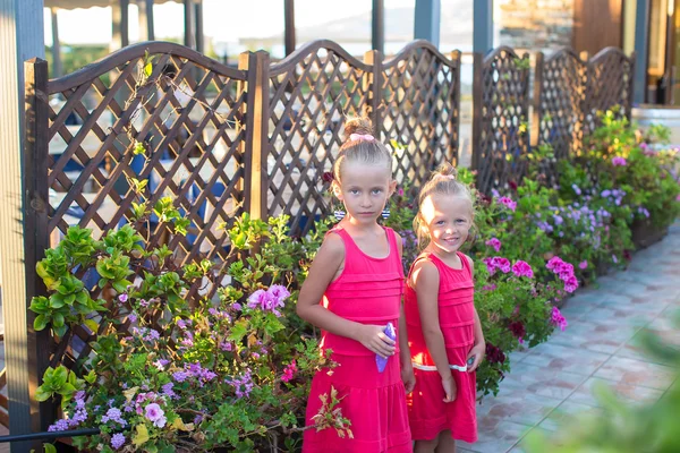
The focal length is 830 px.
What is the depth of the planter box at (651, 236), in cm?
746.9
